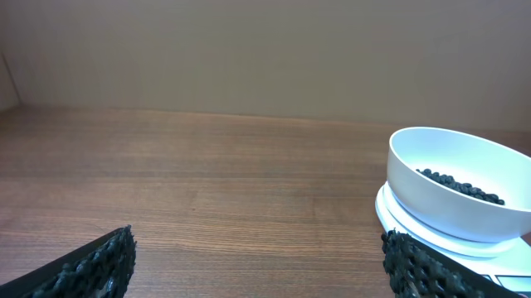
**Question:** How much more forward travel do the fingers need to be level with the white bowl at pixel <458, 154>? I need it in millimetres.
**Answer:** 253 millimetres

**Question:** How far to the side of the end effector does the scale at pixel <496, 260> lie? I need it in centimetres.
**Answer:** 23.8 centimetres to the right

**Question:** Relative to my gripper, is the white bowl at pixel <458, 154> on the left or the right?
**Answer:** right

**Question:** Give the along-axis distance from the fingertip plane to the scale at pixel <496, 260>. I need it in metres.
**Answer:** 0.127 metres

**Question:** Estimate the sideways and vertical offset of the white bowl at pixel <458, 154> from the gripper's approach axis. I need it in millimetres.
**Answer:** 260 millimetres to the right and 93 millimetres down

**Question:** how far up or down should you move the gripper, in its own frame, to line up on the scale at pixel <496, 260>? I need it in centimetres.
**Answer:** 15.2 centimetres down

